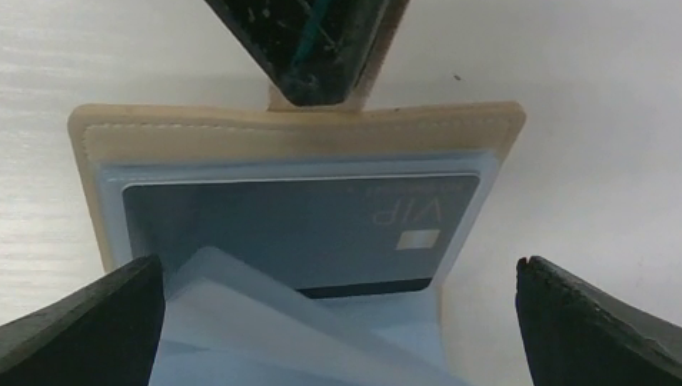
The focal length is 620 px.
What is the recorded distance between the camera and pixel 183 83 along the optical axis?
181 millimetres

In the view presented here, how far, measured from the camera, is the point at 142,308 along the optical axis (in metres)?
0.132

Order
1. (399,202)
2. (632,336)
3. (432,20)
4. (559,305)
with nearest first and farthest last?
(632,336), (559,305), (399,202), (432,20)

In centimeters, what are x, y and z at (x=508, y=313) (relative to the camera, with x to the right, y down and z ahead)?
(5.8, 4.2, 21.4)

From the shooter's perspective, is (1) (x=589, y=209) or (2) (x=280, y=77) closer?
(2) (x=280, y=77)

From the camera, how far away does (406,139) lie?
14.2 centimetres

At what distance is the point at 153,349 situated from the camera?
5.49 inches

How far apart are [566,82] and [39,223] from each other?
0.566 feet

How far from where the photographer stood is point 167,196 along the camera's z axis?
136mm

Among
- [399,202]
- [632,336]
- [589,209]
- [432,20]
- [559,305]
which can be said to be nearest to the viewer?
[632,336]

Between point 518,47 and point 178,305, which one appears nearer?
point 178,305

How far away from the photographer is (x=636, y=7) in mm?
213

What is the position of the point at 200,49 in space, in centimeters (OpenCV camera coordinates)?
(-4.1, -4.2, 18.1)

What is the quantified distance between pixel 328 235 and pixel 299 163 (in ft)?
0.092

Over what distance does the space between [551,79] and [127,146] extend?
144 mm

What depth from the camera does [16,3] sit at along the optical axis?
0.168 metres

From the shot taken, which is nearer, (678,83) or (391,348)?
(391,348)

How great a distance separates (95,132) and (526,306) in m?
0.100

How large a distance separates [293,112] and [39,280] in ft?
0.327

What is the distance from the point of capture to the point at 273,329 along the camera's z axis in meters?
0.175

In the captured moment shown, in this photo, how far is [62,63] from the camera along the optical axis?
0.566ft

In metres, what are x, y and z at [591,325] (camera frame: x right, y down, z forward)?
(0.042, 0.022, 0.103)
